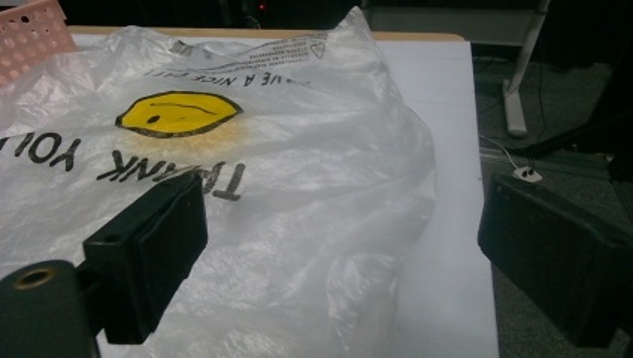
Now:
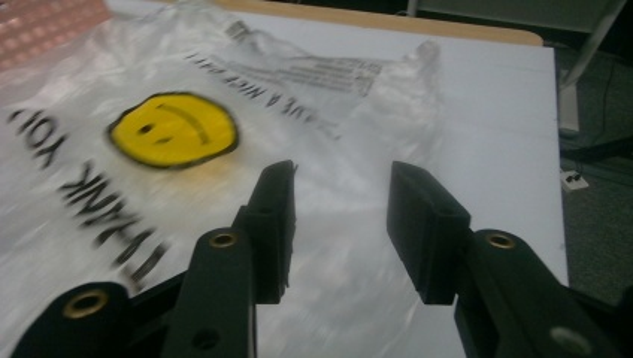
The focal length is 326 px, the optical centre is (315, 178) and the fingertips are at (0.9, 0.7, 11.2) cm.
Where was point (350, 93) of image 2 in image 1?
[308, 60]
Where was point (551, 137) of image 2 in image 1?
[470, 104]
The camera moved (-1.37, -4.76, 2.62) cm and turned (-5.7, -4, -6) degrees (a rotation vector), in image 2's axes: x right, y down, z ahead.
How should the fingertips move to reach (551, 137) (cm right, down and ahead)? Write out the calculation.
In image 1: (470, 104)
Lens distortion: small
Corrected for the turn = (470, 104) rotated by (5.7, 4, 6) degrees = (513, 85)
Parallax in y = 85 - 137 = -52 px
Pixels from centre = 85 - 178 = -93 px
Depth = (focal length * move down - pixels from centre * move ahead) / parallax = (326 * (-4.76) - (-93) * 2.62) / (-52) = (-1551.76 - (-243.66)) / (-52) = -1308.1 / (-52) = 25.2 cm
Right of the camera ≈ 18.4 cm
Down from the camera ≈ -3.2 cm
Offset = (right, down, depth) - fingertips = (18.4, -3.2, 25.2) - (0.9, 0.7, 11.2) = (17.5, -3.9, 14.0) cm
If I closed now, would that point be between the fingertips? no
